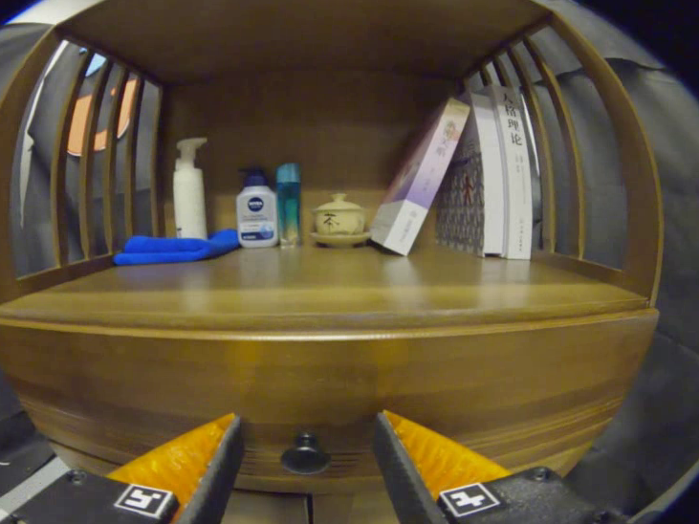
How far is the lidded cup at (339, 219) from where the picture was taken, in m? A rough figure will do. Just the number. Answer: 0.41
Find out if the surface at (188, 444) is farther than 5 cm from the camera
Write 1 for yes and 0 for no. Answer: 1
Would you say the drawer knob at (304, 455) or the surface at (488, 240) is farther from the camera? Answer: surface at (488, 240)
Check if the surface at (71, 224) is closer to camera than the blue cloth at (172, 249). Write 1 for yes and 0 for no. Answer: 0
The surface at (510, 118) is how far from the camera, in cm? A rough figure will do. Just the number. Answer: 31
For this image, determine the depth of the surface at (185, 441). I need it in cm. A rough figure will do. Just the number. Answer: 9
